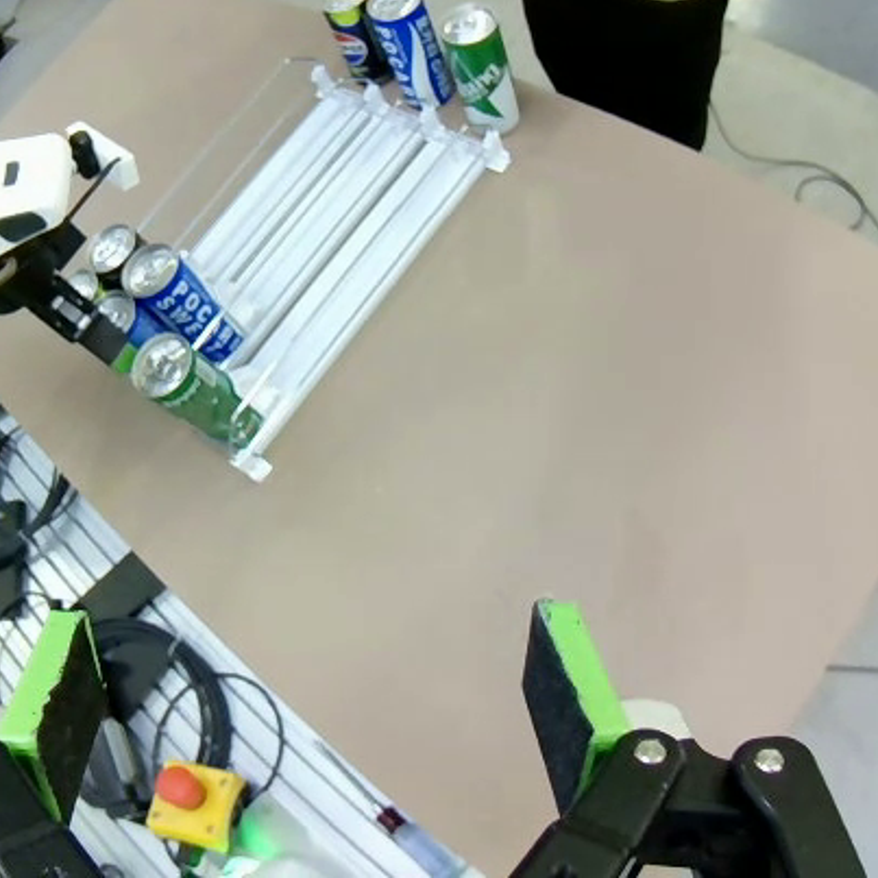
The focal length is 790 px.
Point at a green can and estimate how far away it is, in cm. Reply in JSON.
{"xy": [171, 375], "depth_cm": 58.2}
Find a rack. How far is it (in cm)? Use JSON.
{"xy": [301, 218], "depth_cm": 77.5}
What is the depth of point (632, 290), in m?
0.631
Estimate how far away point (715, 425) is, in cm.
56.4
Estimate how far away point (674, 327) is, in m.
0.606
